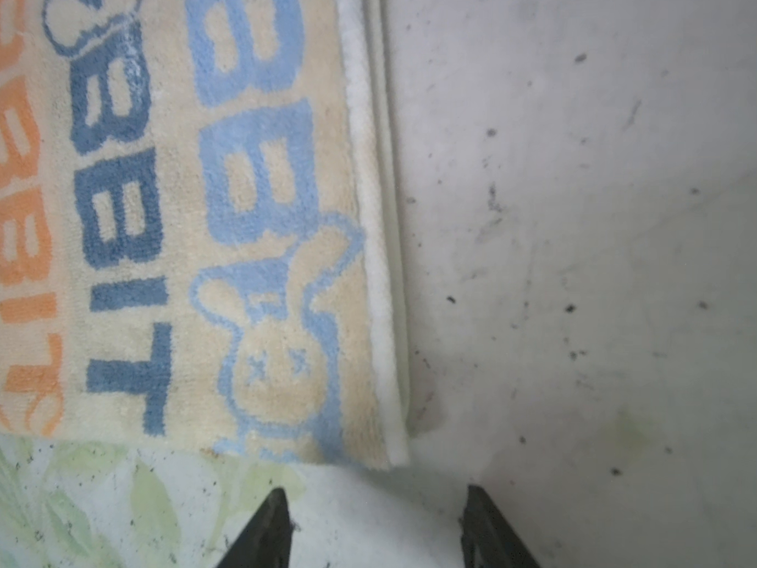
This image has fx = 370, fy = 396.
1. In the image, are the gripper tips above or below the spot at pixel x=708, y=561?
above
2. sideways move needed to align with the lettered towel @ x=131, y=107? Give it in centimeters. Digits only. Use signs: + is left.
8.1
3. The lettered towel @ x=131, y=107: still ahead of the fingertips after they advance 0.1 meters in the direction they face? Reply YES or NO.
NO
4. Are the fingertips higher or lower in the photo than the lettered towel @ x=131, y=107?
lower
